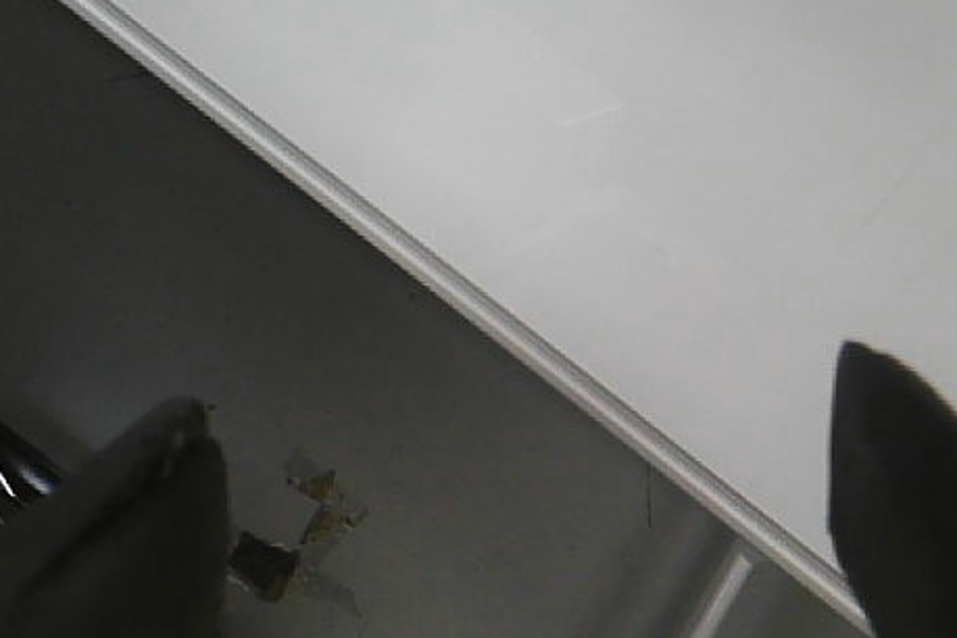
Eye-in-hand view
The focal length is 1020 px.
1. How far left/right must the TCP travel to sit in line with the whiteboard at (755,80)? A rough figure will do.
Right 8 cm.
2. If the hand keeps moving straight where it points, how far until the fingertips are level with the whiteboard? A rough figure will do.
25 cm.
